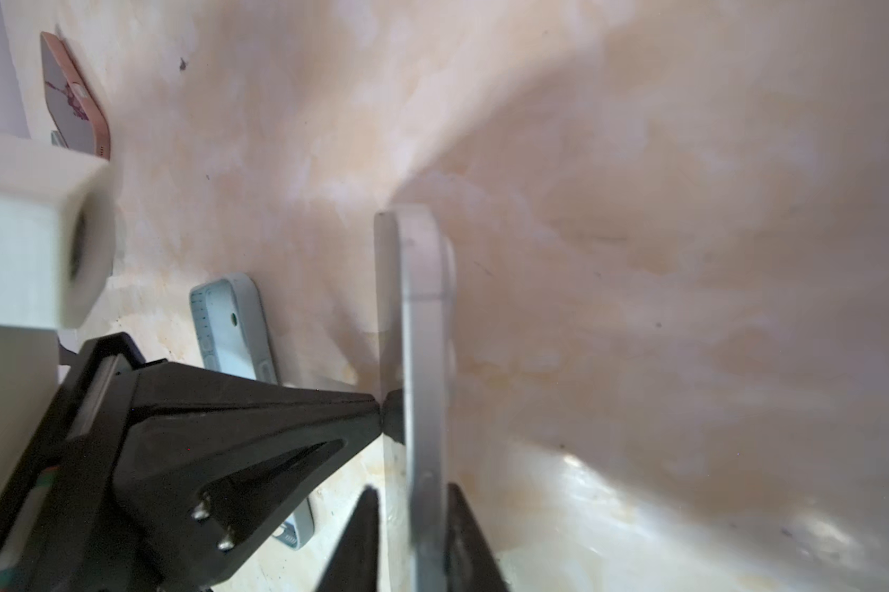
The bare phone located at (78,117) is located 0.422 meters from the end effector's fingertips.
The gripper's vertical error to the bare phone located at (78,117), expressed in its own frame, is 0.086 meters up.
